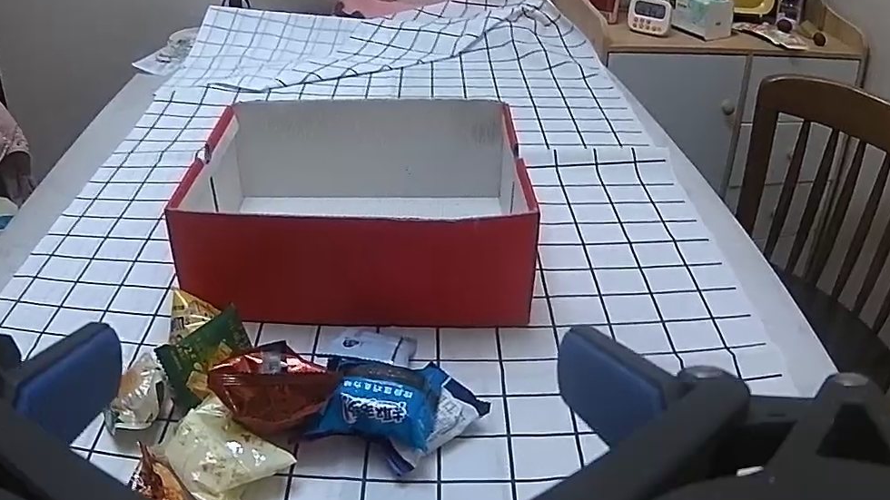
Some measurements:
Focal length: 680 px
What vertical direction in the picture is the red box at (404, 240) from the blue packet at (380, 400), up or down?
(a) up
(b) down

a

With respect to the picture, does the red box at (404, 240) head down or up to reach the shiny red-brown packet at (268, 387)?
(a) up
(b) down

b

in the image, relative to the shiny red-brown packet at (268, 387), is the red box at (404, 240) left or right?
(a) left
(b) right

b

